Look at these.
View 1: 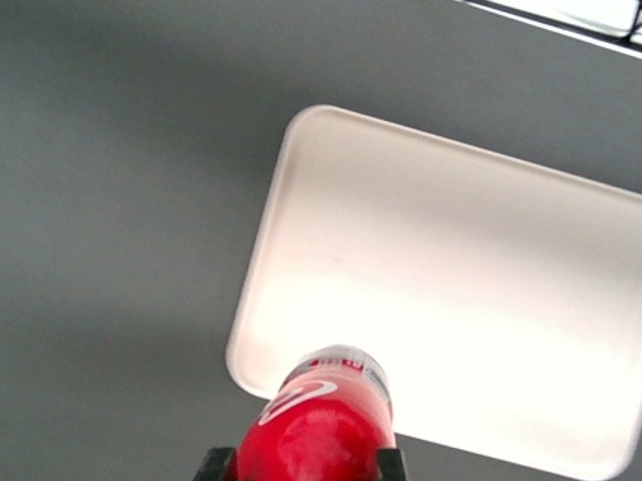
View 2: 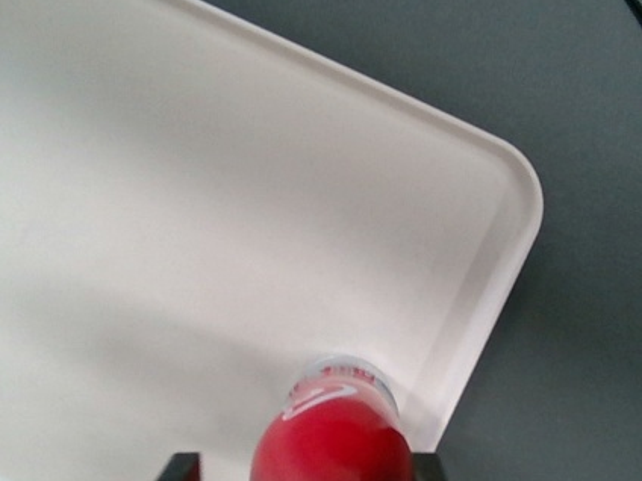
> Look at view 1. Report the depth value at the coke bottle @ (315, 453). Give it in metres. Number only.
0.140
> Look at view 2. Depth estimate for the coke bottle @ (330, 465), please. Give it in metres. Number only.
0.139
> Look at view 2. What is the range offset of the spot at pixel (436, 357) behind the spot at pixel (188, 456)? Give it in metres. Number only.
0.134
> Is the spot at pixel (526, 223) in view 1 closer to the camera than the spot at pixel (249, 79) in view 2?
No.
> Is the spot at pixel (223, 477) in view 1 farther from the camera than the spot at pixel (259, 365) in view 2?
No.
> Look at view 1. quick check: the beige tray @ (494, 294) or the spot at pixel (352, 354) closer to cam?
spot at pixel (352, 354)
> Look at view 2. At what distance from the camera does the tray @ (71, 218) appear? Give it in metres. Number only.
0.294
